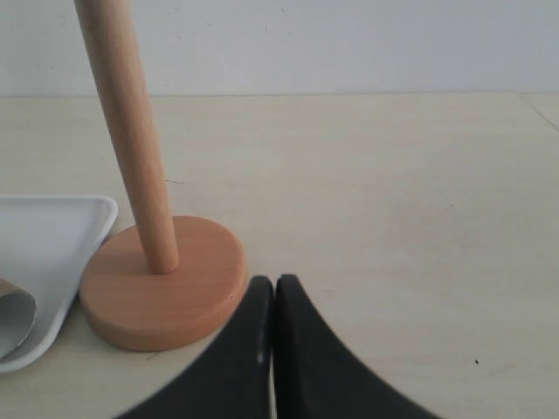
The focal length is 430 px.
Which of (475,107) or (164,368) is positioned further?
(475,107)

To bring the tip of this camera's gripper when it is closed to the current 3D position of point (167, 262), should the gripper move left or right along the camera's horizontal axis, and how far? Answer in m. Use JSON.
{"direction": "left", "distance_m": 0.082}

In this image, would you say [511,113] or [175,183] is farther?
[511,113]

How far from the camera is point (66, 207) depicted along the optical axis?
16.88 inches

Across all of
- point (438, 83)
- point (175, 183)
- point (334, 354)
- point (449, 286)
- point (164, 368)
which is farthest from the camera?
point (438, 83)

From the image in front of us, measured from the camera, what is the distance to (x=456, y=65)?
0.63 meters

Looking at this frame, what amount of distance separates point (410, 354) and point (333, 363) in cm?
24.3

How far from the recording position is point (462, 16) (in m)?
0.59

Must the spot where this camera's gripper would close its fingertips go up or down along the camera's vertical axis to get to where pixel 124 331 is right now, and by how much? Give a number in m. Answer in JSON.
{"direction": "down", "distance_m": 0.061}

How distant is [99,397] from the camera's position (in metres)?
0.27

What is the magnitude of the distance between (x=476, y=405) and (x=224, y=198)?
27.8 centimetres

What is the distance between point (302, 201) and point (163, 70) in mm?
341

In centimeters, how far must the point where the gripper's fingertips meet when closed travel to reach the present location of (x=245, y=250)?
25.9

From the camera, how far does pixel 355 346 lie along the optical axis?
29.6 cm

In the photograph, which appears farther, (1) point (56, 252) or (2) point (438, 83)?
(2) point (438, 83)

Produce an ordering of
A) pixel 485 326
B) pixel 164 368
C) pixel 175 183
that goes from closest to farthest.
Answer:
pixel 164 368, pixel 485 326, pixel 175 183

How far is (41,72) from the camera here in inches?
25.43

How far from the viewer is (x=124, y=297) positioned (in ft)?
1.01

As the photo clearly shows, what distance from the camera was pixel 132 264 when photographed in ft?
1.10

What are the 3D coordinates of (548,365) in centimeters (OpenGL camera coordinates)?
(17.7, -11.3, -28.3)

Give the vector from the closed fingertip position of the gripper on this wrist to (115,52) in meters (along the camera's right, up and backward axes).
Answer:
(-0.080, 0.100, -0.094)

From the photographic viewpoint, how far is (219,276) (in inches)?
12.67

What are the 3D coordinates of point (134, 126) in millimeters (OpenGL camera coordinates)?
(-80, 36, -239)

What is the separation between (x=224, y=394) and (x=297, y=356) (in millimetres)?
18

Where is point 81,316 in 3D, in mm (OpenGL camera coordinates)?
(-146, -93, -323)

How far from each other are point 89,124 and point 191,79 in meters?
0.16

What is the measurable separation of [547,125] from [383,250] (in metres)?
0.35
